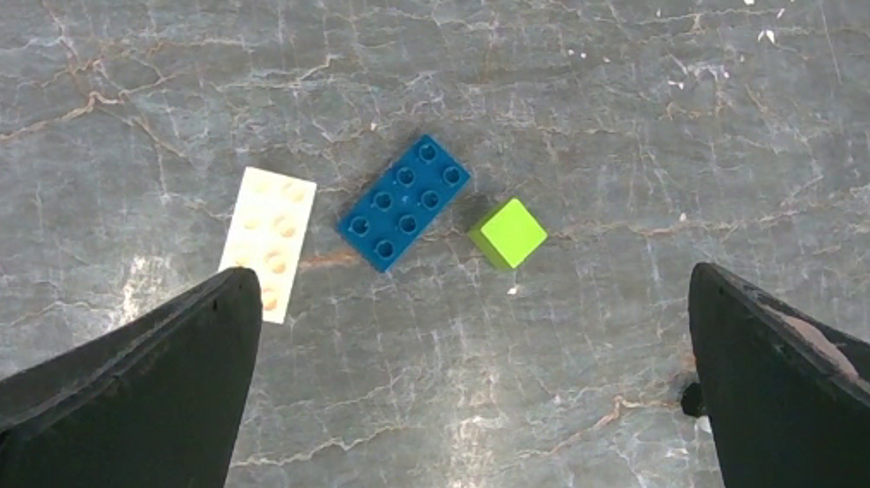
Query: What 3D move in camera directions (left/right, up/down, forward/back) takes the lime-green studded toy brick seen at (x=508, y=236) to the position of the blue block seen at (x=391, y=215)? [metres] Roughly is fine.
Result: 0.06 left; 0.01 up; 0.00 forward
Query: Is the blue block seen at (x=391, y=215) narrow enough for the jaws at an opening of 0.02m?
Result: Nope
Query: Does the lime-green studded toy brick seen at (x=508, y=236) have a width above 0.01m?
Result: Yep
